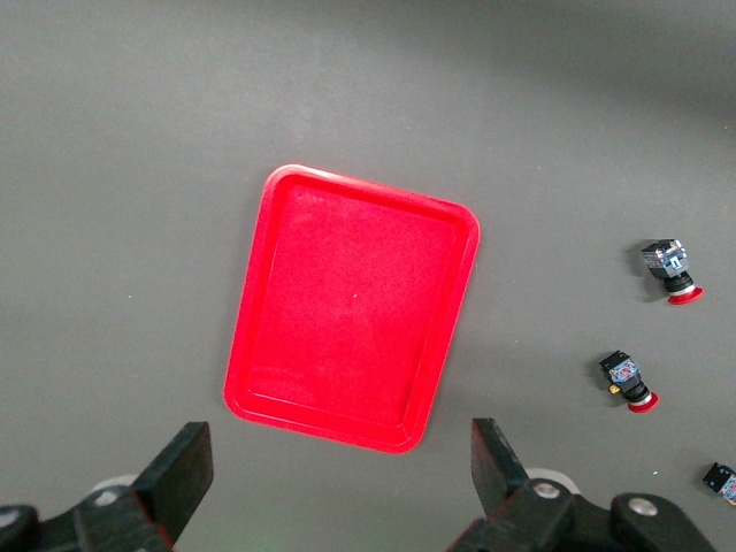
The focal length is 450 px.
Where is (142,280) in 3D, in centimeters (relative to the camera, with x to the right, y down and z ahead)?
(-30.0, -0.1, 57.9)

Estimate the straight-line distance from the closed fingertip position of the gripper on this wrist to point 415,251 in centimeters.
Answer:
42.2

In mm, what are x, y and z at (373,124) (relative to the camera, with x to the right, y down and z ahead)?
(2, -191, 545)

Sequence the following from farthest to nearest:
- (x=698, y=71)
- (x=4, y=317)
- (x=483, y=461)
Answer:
(x=4, y=317) → (x=698, y=71) → (x=483, y=461)

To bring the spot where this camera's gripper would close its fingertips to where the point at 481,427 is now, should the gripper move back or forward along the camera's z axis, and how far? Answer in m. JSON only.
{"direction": "back", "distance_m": 0.021}

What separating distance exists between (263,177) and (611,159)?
433 millimetres

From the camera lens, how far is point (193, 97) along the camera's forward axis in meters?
0.541

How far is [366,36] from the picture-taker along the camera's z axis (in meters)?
0.528

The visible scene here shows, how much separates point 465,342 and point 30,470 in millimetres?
637

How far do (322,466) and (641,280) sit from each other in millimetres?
496

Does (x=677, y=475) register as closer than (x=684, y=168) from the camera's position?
No

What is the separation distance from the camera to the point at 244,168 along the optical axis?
0.555 m

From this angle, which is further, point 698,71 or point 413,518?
point 413,518

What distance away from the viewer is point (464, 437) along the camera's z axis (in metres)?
0.613

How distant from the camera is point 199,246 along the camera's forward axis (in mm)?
572

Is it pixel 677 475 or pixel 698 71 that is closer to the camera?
pixel 698 71

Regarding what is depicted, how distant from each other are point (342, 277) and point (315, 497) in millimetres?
319

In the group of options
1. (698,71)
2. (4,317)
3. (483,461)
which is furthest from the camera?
(4,317)

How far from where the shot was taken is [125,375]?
60.2cm

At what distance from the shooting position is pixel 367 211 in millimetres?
561

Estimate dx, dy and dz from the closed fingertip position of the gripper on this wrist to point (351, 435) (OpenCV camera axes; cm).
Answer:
(-1.7, 14.3, 42.8)

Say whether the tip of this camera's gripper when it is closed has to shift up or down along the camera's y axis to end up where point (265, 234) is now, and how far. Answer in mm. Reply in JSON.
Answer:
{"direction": "up", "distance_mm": 120}

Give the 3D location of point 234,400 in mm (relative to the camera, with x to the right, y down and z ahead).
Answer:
(-180, 157, 583)

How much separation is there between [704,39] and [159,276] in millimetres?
730

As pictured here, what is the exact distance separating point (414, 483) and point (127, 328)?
1.468 feet

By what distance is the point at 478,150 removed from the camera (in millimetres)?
549

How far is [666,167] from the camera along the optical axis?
1.808 ft
